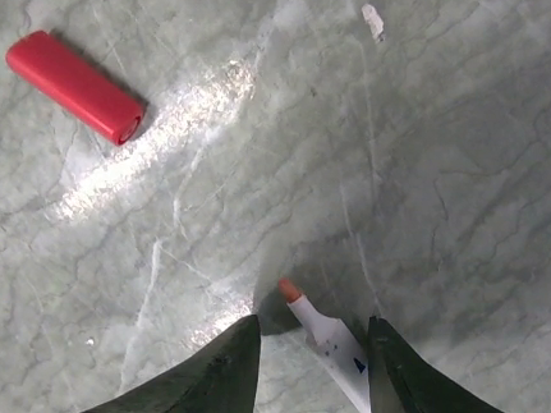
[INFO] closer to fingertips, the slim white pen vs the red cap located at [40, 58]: the slim white pen
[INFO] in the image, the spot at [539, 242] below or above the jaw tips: above
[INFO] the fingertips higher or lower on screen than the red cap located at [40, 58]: lower
